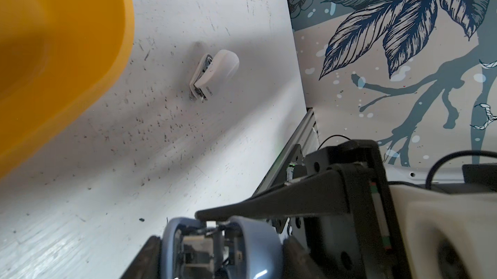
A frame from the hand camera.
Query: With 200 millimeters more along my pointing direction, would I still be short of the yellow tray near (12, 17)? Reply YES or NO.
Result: NO.
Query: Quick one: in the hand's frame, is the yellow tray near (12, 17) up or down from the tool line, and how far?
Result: Up: 74 millimeters.
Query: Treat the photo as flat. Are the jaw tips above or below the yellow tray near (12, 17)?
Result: Below.
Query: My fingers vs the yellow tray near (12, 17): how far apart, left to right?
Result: Left: 113 millimeters.
